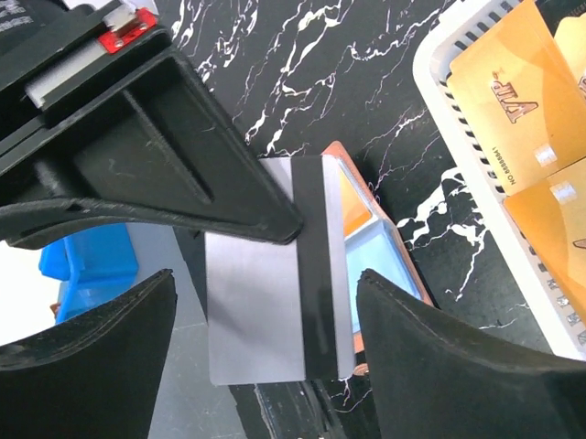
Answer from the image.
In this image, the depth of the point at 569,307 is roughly 214mm.
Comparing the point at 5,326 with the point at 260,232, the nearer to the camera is the point at 260,232.
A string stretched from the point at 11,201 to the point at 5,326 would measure 2395mm.
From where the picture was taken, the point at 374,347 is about 124mm away.
